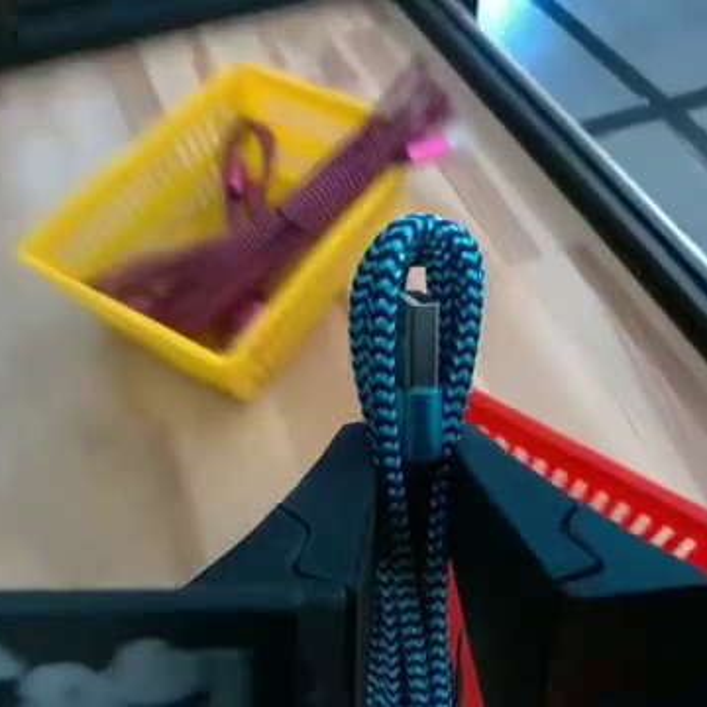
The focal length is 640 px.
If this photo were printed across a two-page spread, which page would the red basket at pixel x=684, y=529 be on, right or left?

right

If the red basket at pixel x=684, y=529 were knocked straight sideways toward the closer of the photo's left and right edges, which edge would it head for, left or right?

right

